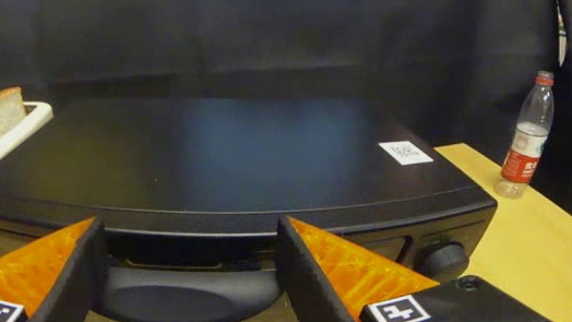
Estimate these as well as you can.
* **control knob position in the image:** column 442, row 257
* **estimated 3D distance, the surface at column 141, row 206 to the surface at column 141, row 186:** 2.4 cm.
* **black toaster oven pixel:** column 219, row 162
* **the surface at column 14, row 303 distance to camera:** 6.7 cm.
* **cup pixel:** Not in this picture.
